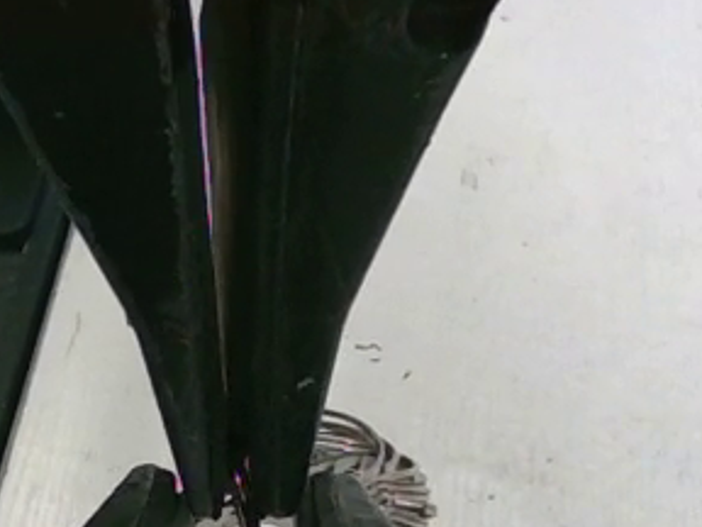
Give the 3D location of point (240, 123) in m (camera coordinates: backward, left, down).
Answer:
(-0.103, 0.011, -0.013)

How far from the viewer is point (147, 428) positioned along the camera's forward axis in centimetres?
33.4

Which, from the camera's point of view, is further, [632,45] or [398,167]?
[632,45]

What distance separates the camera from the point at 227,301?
4.77 inches

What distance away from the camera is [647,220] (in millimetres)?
404

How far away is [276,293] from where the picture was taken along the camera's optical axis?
11.0 cm

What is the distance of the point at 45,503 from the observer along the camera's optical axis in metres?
0.315

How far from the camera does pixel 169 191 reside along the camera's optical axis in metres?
0.098

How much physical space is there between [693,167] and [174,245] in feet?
1.156

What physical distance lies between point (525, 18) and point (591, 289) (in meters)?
0.132

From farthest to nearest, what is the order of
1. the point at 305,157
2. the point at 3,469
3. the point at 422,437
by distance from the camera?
the point at 422,437 → the point at 3,469 → the point at 305,157

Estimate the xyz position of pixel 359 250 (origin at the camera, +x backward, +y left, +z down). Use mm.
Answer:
(-108, -1, -1)

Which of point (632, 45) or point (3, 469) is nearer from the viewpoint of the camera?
point (3, 469)

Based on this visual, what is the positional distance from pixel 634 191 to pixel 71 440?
227 millimetres

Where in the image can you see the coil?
[371,457]

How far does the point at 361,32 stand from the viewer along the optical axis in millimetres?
88

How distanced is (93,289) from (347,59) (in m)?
0.286

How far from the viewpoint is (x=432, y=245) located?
1.268ft
